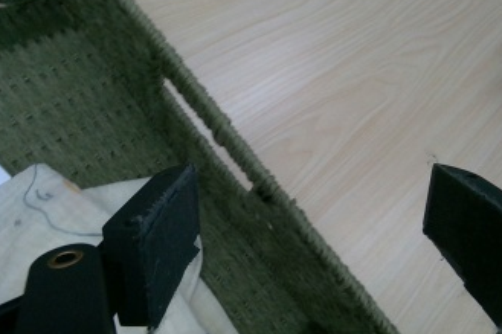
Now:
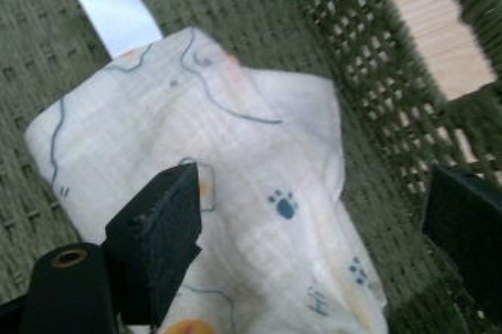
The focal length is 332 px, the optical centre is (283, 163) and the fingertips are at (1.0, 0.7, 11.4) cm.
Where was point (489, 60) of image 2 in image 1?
[243, 171]
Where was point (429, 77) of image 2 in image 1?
[229, 175]
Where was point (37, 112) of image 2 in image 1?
out of view
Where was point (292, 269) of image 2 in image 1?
out of view
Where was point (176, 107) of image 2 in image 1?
[20, 244]
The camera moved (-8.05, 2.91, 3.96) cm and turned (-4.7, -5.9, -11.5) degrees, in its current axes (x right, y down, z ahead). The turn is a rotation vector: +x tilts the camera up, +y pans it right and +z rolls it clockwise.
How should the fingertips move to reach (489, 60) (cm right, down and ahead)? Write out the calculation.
Same point in image 1: (243, 171)
Lens distortion: small
Without the rotation = (243, 171) rotated by (4.7, 5.9, 11.5) degrees = (279, 139)
Disparity in x = 279 − 489 = -210 px
Pixels from centre = 279 − 283 = -4 px
Depth = (focal length × move right − pixels from centre × move ahead) / disparity = (332 × (-8.05) − (-4) × 3.96) / (-210) = (-2672.6 − (-15.84)) / (-210) = -2656.76 / (-210) = 12.7 cm
Right of the camera = (x − centre x) × depth / focal length = (489 − 283) × 12.7 / 332 = 7.9 cm
Down from the camera = (y − centre y) × depth / focal length = (60 − 163) × 12.7 / 332 = -3.9 cm
From the fingertips = (right, down, depth) − fingertips = (7.9, -3.9, 12.7) − (1.0, 0.7, 11.4) = (6.9, -4.6, 1.3) cm
If I closed now, would that point be between the fingertips? no
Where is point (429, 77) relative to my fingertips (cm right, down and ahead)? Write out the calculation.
Same point in image 1: (229, 175)
Lens distortion: small
Without the rotation = (229, 175) rotated by (4.7, 5.9, 11.5) degrees = (265, 140)
Disparity in x = 265 − 429 = -164 px
Pixels from centre = 265 − 283 = -18 px
Depth = (focal length × move right − pixels from centre × move ahead) / disparity = (332 × (-8.05) − (-18) × 3.96) / (-164) = (-2672.6 − (-71.28)) / (-164) = -2601.32 / (-164) = 15.9 cm
Right of the camera = (x − centre x) × depth / focal length = (429 − 283) × 15.9 / 332 = 7.0 cm
Down from the camera = (y − centre y) × depth / focal length = (77 − 163) × 15.9 / 332 = -4.1 cm
From the fingertips = (right, down, depth) − fingertips = (7.0, -4.1, 15.9) − (1.0, 0.7, 11.4) = (6.0, -4.8, 4.5) cm
If I closed now, would that point be between the fingertips? no
